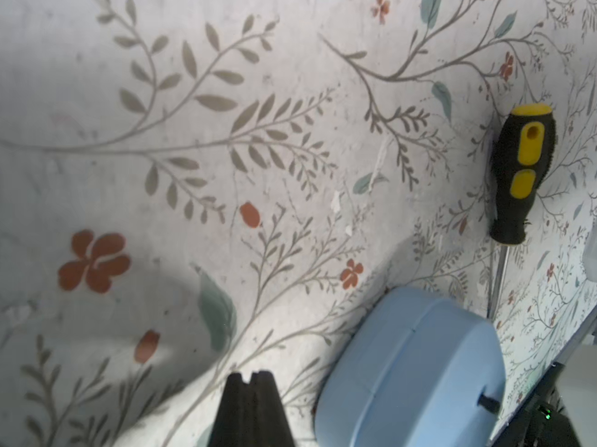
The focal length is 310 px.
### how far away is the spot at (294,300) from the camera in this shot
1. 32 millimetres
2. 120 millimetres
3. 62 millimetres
2.

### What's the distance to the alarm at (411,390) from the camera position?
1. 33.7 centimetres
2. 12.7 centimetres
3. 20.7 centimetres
2.

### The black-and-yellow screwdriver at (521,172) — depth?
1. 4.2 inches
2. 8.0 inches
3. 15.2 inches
2.

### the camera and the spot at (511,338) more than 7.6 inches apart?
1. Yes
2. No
1.

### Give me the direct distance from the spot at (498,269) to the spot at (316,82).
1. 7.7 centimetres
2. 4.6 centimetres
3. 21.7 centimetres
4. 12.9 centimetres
3.

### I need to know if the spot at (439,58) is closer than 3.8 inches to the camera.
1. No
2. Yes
1.

